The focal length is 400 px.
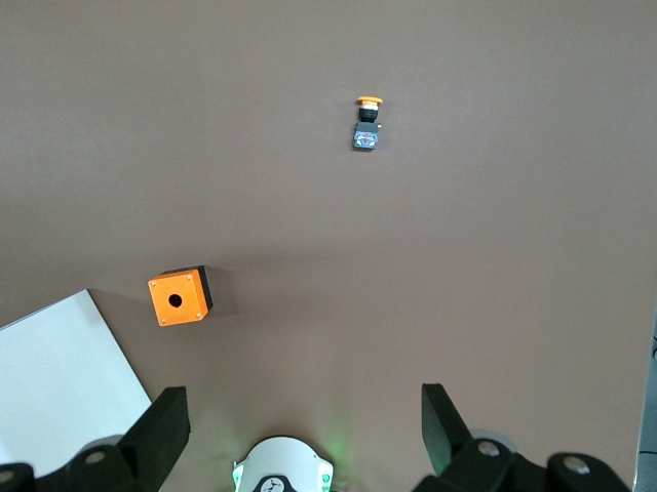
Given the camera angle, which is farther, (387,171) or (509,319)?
(509,319)

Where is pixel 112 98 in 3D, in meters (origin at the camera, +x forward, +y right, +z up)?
(0.628, -0.348, 0.237)

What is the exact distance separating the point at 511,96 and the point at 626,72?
181 mm

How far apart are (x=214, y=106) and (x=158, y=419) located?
1.943 ft

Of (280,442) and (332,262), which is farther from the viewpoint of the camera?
(280,442)

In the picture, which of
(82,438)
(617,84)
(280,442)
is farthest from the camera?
(280,442)

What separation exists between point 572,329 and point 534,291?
0.103 m

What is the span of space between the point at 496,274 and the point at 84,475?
2.224 feet

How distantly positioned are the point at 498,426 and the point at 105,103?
885 mm

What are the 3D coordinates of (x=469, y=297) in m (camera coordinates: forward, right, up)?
(0.688, 0.241, -0.087)

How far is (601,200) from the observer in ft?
2.153

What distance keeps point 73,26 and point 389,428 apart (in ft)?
2.815

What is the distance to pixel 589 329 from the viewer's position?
2.292 feet

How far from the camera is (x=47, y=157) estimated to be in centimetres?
64.4

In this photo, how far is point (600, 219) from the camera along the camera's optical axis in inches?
26.07

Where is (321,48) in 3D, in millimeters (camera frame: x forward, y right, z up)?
(614, -14, 310)

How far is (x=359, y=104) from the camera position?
63.0cm

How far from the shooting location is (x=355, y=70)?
0.620 m

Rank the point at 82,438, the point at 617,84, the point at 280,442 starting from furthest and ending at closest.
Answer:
the point at 280,442 > the point at 617,84 > the point at 82,438

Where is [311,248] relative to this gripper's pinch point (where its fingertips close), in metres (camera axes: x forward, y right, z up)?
(0.508, -0.021, 0.058)

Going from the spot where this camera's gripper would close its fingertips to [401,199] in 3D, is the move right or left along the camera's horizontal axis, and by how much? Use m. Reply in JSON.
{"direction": "right", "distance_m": 0.128}

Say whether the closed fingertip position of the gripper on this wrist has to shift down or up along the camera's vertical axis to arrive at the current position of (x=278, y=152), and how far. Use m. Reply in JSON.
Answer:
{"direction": "up", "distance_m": 0.214}

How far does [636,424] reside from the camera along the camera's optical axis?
732 mm

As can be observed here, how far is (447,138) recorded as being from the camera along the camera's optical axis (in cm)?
63.9

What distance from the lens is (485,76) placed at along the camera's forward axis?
621mm

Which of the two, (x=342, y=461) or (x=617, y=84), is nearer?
(x=617, y=84)

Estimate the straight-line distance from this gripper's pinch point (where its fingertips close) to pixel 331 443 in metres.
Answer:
0.654
